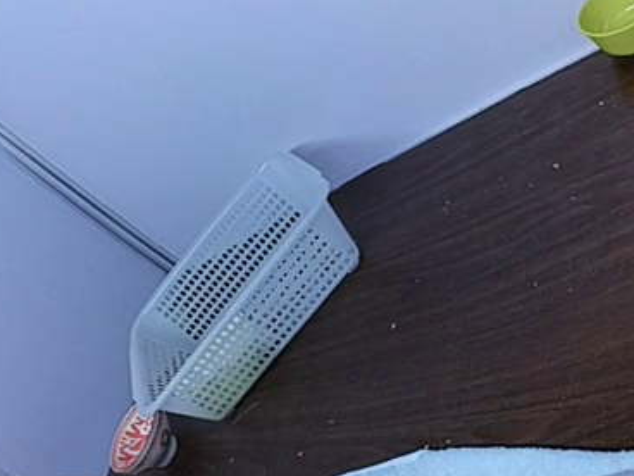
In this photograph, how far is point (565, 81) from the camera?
598 millimetres

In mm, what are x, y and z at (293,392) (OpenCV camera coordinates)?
(-27, 169, 628)

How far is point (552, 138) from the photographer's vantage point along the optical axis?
1.834 feet

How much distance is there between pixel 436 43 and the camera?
67.4 centimetres

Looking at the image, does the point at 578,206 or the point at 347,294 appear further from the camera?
the point at 347,294

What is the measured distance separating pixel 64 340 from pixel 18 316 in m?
0.10

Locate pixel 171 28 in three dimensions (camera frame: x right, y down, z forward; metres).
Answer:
(-0.203, -0.285, 0.752)

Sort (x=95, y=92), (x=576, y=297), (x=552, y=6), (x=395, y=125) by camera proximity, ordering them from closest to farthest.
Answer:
(x=576, y=297), (x=552, y=6), (x=395, y=125), (x=95, y=92)

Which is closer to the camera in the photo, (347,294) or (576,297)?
(576,297)

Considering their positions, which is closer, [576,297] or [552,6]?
[576,297]

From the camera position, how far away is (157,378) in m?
0.73

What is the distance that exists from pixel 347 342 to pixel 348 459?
14.3 cm

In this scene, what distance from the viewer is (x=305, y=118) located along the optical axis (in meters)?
0.81

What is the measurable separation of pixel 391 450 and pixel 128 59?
2.145 feet

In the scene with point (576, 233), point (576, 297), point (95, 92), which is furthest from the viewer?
point (95, 92)

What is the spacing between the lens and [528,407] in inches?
15.60

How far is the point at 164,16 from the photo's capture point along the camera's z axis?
2.427 feet

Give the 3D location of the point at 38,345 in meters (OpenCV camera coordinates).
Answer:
(-0.486, 0.184, 0.929)

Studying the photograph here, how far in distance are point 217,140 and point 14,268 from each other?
1.435ft

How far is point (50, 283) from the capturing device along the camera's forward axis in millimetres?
987

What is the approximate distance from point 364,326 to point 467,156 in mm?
230

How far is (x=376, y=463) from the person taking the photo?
47.5 cm

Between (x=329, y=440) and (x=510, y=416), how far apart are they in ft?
0.65
